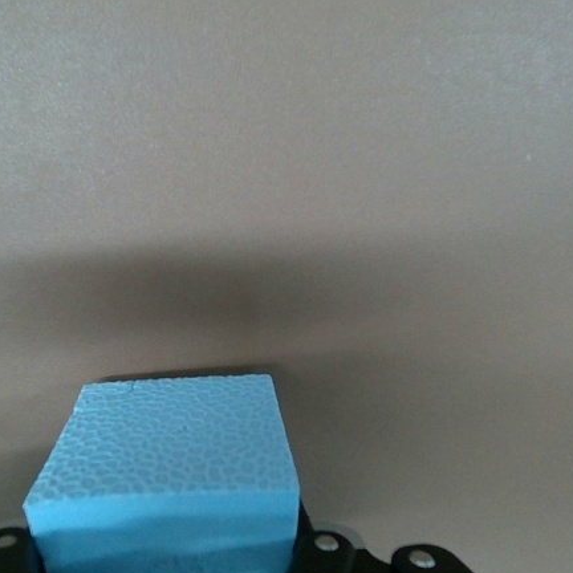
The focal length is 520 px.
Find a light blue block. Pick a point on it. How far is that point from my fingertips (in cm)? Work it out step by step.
Where the fingertips would meet: pixel (180, 493), depth ≈ 16.4 cm
Light blue block: pixel (162, 506), depth ≈ 11.4 cm
Ahead = object depth − fingertip depth = 11.4 − 16.4 = -5.0 cm
Right of the fingertips ≈ -0.1 cm
Down from the fingertips ≈ -1.6 cm
Distance = √(ahead² + right² + down²) = √((-5.0)² + (-0.1)² + (-1.6)²) = 5.3 cm
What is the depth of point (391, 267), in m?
0.177
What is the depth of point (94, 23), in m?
0.147
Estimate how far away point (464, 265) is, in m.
0.181
